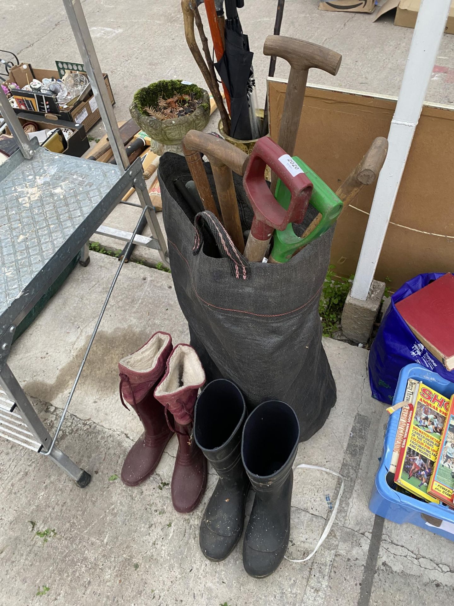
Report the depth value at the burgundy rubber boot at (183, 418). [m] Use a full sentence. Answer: The burgundy rubber boot at (183, 418) sits 1.171 m from the camera.
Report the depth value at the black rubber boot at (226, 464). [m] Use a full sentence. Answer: The black rubber boot at (226, 464) sits 1.100 m from the camera.
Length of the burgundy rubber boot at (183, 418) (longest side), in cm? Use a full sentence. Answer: Physically, the burgundy rubber boot at (183, 418) is about 36.4 cm in length.
